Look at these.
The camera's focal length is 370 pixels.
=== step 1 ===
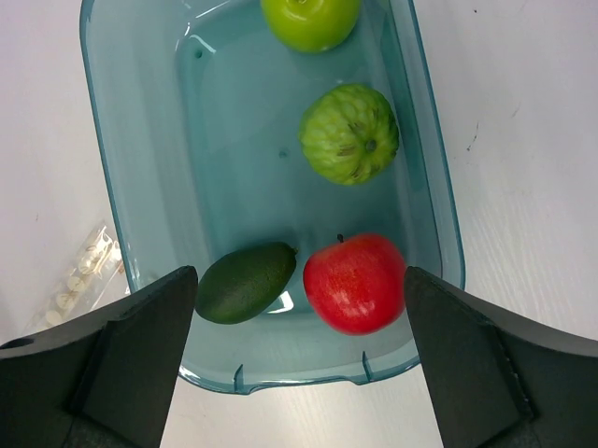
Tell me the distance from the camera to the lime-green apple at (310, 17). about 10.4 inches
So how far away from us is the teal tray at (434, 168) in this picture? about 9.2 inches
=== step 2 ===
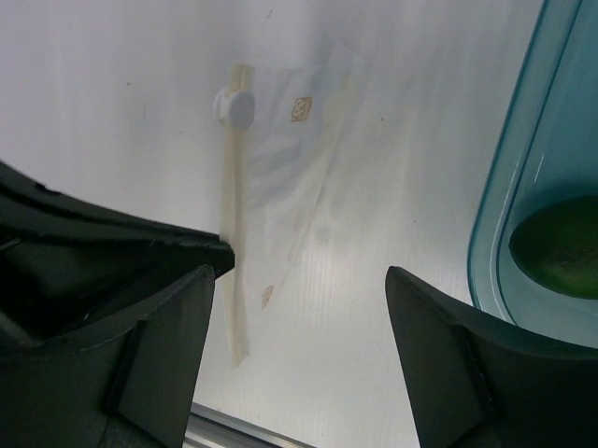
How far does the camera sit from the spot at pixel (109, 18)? about 13.7 inches
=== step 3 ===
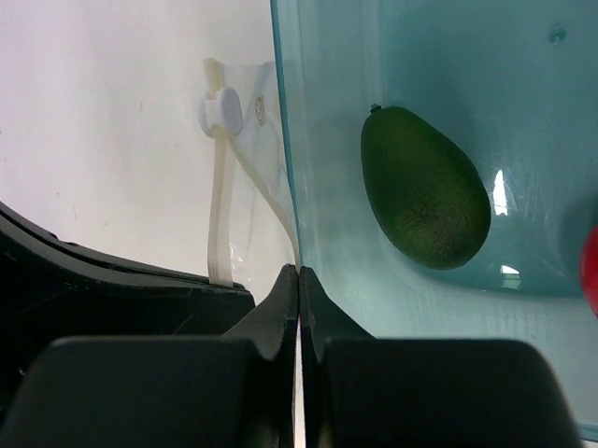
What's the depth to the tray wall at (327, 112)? about 10.0 inches
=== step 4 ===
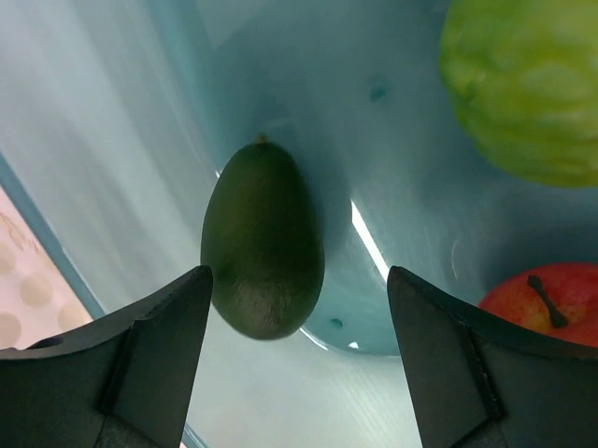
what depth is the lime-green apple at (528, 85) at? about 3.1 inches
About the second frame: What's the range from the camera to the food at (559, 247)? about 7.9 inches
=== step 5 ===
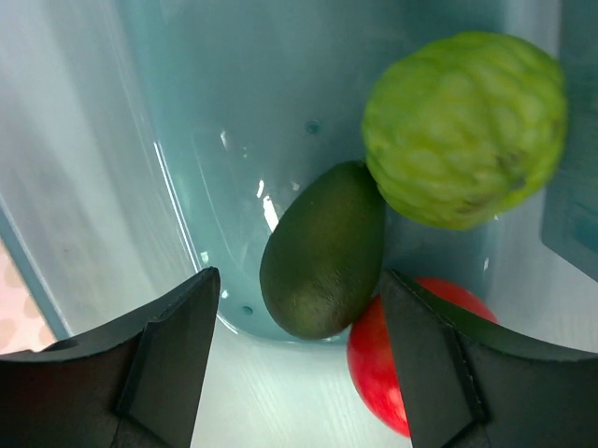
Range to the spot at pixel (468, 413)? about 2.8 inches
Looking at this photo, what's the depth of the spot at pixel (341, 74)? about 7.1 inches
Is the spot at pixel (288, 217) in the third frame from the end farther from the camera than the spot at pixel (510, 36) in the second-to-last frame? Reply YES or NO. YES
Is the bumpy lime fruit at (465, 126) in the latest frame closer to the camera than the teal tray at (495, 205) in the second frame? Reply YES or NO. YES
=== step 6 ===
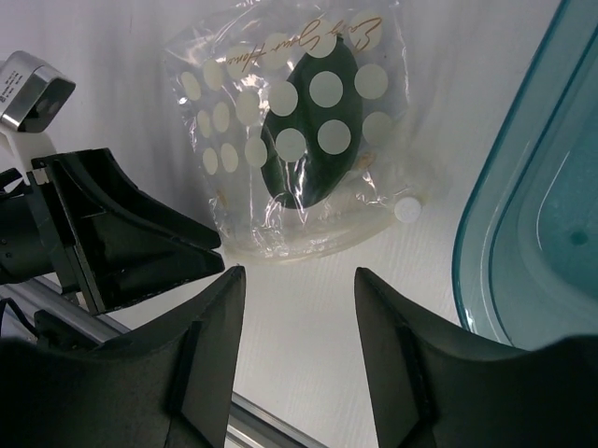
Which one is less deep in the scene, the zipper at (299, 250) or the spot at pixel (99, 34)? the zipper at (299, 250)
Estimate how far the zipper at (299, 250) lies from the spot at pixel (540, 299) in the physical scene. about 6.3 inches
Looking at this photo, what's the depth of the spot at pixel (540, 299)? about 8.4 inches
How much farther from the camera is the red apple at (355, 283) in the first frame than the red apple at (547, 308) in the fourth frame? 4.7 inches
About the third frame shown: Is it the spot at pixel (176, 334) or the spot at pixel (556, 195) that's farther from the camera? the spot at pixel (556, 195)
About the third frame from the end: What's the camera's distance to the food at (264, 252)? about 5.8 inches
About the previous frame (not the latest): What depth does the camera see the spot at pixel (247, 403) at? about 11.8 inches
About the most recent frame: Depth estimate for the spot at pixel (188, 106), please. about 12.1 inches
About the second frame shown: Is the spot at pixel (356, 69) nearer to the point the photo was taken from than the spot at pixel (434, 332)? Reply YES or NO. NO
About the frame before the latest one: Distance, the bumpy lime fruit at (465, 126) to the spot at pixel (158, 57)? about 6.4 inches
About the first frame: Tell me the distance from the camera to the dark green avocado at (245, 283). about 11.7 inches
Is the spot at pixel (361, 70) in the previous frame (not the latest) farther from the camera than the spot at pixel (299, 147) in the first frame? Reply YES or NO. NO
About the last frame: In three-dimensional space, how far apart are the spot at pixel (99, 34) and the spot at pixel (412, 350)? about 15.6 inches
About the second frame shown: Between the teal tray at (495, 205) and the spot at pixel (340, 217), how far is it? about 4.5 inches
